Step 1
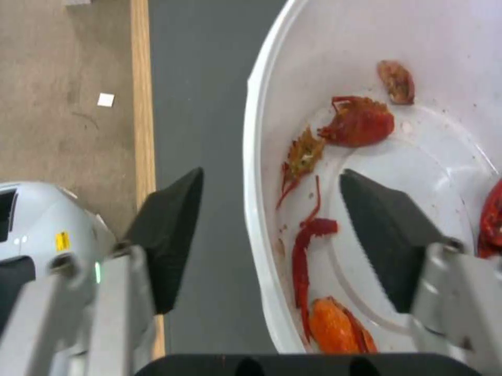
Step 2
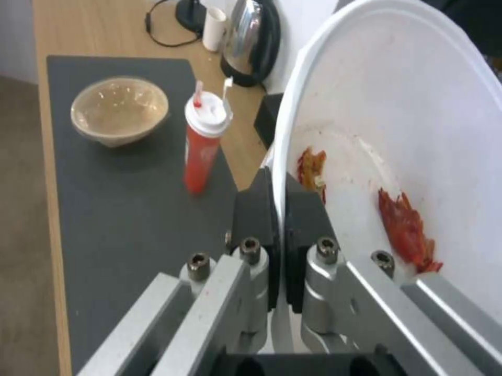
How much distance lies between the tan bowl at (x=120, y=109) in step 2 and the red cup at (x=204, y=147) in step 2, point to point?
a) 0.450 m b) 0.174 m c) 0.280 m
c)

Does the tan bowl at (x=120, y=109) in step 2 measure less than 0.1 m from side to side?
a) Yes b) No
b)

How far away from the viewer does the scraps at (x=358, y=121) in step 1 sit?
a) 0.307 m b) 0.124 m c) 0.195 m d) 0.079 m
c)

